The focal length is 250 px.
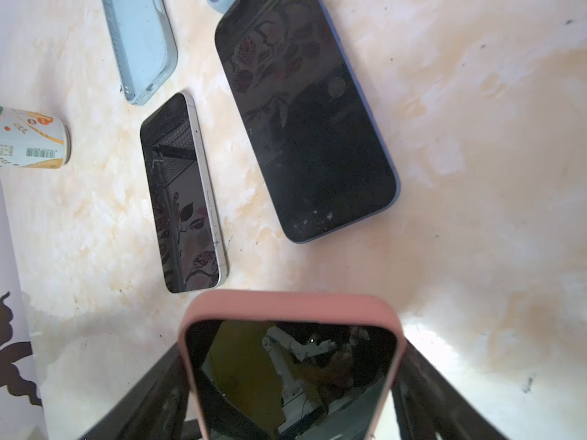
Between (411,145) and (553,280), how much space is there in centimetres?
7.3

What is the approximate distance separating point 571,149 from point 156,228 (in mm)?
260

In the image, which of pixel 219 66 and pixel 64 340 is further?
pixel 64 340

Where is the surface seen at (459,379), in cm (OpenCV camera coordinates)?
(7.6, 6.8, 11.6)

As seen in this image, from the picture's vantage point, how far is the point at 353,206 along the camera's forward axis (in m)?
0.126

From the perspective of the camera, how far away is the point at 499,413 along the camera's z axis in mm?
109

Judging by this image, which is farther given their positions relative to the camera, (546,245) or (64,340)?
(64,340)

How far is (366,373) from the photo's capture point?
0.090m

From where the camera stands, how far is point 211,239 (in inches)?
7.19

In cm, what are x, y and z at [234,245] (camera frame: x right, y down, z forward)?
(-4.4, 1.7, 18.4)

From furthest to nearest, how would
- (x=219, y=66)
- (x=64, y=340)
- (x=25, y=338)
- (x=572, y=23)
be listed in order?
(x=25, y=338)
(x=64, y=340)
(x=219, y=66)
(x=572, y=23)

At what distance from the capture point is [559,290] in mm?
95

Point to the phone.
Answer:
(290, 380)

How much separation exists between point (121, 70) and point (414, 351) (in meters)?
0.308

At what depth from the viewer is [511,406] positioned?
107 mm

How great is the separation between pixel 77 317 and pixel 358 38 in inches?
18.88

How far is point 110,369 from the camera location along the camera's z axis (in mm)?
319

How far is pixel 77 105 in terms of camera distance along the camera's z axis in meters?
0.304
